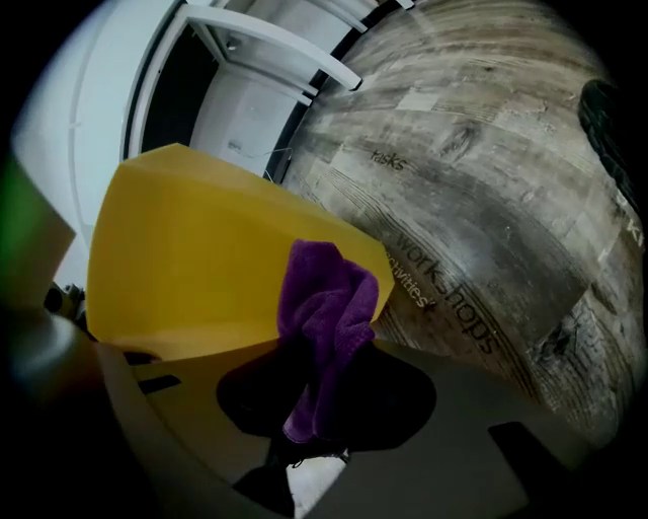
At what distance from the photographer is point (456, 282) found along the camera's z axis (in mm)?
148

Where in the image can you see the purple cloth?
(329,295)

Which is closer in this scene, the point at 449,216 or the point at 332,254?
the point at 332,254

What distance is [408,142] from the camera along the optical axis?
0.707ft

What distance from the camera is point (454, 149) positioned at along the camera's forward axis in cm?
15.2

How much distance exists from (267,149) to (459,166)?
1302 millimetres

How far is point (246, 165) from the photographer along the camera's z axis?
1.018 meters

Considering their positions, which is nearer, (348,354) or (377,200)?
(348,354)

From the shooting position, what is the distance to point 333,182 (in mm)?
395

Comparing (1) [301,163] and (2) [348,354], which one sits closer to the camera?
(2) [348,354]

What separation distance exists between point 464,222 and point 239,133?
138.8cm

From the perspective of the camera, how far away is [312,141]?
606 millimetres

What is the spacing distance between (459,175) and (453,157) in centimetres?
3.4

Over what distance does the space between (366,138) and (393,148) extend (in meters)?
0.114

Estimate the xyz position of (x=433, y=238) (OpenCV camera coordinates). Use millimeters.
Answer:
(138, -30, 177)

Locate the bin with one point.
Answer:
(193,254)

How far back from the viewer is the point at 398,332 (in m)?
0.196

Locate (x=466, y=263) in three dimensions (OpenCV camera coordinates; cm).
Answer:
(15.8, 0.2, 14.1)

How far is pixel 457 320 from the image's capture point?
13.8 cm
